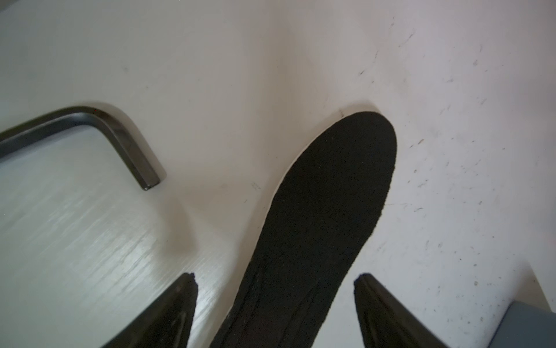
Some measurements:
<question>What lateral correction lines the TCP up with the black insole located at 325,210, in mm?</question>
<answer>33 mm to the right to line up with the black insole located at 325,210.</answer>
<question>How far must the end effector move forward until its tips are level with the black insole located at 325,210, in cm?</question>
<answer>Looks like 4.5 cm.</answer>
